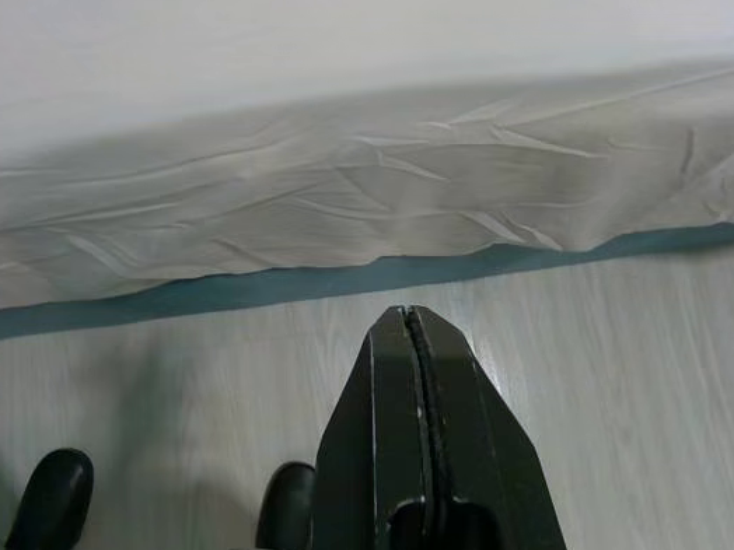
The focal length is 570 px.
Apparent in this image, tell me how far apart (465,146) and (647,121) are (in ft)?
0.436

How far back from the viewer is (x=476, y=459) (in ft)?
0.233

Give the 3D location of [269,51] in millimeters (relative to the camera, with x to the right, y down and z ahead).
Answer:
(-60, -138, 341)

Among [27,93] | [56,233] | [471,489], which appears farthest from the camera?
[56,233]

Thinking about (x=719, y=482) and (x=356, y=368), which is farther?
(x=719, y=482)

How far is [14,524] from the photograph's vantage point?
0.660 meters

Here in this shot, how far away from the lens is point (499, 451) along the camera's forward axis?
0.073 m

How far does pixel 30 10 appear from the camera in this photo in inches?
12.95

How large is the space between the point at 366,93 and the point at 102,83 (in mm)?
159

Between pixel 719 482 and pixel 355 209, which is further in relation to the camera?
pixel 719 482

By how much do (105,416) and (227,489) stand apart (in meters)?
0.181

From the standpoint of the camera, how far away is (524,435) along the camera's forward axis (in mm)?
76

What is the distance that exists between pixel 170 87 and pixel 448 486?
32.4 cm

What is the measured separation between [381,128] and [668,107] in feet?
0.681

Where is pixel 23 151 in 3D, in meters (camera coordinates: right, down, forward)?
(-0.209, -0.075, 0.335)

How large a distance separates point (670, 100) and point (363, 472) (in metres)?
0.413

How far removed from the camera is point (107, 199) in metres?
0.385

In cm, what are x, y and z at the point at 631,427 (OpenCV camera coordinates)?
(35.1, 20.3, 76.3)

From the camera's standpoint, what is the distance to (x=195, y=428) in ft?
2.369

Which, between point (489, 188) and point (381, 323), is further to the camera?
point (489, 188)

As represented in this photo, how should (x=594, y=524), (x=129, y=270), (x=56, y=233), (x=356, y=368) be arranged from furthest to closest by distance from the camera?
(x=594, y=524)
(x=129, y=270)
(x=56, y=233)
(x=356, y=368)

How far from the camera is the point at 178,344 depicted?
74.4cm

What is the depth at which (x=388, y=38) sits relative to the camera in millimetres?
352
